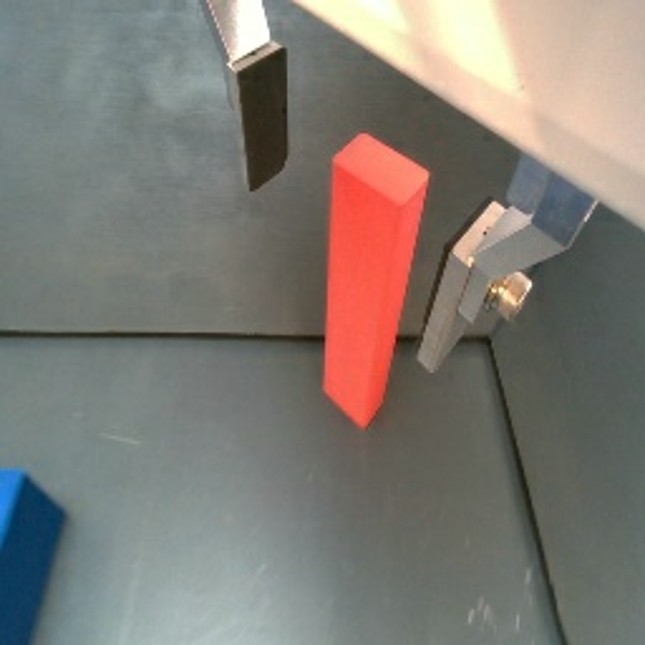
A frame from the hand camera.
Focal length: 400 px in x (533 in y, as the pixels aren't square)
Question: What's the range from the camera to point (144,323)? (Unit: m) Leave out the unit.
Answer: 0.317

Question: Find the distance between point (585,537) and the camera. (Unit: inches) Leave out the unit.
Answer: 8.9

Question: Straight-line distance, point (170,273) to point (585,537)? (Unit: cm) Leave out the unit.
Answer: 31.0

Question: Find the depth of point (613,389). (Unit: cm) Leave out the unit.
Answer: 24.2

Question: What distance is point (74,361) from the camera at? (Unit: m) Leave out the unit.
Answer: 0.313

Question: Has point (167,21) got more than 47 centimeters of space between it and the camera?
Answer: no

